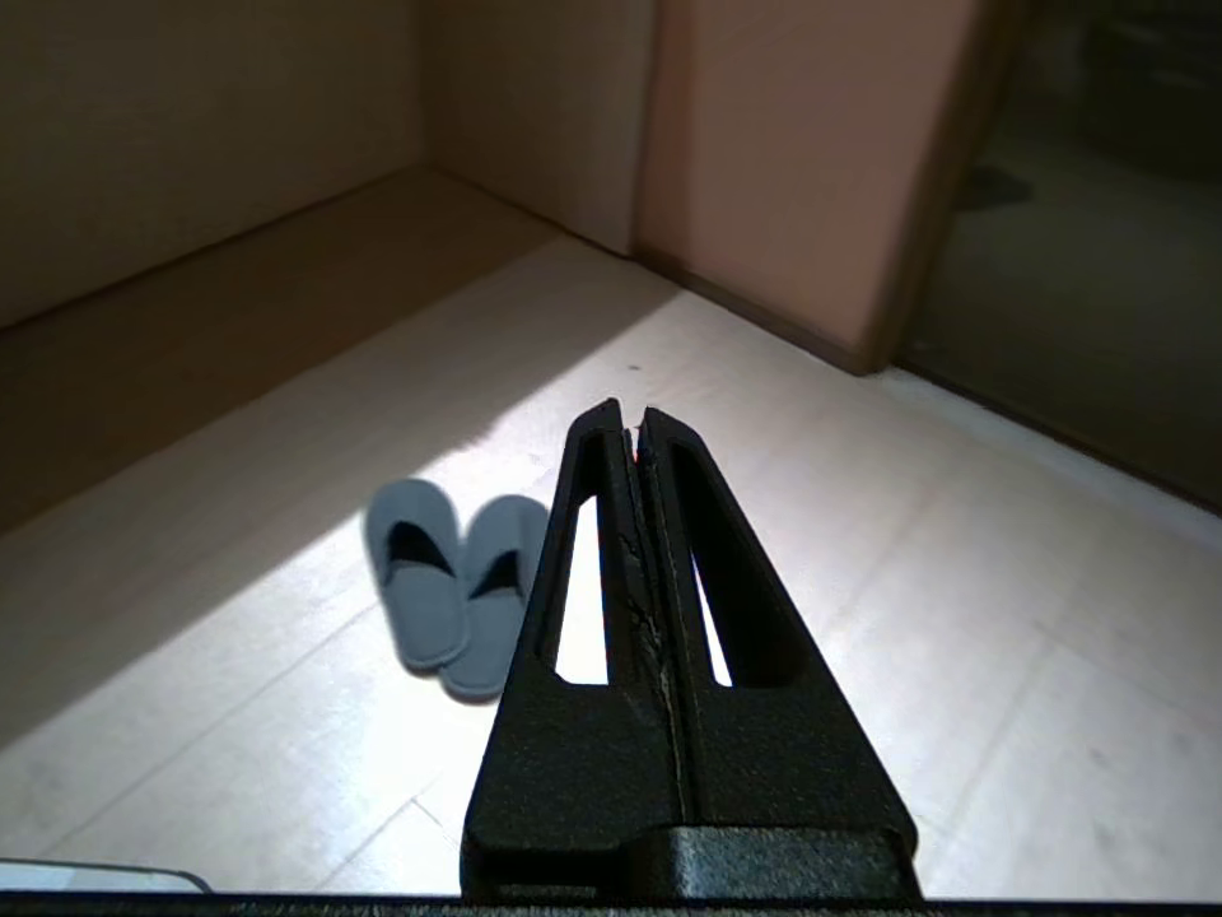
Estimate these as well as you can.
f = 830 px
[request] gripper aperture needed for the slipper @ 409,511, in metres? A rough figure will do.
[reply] Close to 0.09 m.
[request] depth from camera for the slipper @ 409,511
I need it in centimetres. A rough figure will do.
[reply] It's about 101 cm away.
